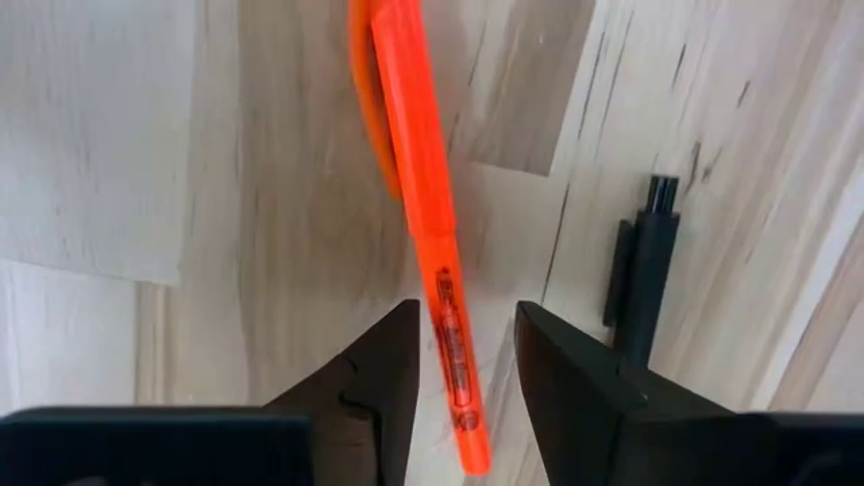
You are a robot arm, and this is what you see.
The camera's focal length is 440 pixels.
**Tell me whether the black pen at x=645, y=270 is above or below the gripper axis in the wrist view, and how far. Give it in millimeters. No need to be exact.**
11 millimeters up

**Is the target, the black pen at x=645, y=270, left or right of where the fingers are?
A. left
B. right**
B. right

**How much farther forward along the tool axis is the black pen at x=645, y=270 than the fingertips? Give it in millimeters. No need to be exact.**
7 millimeters

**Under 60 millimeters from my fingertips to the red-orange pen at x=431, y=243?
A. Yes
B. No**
A. Yes

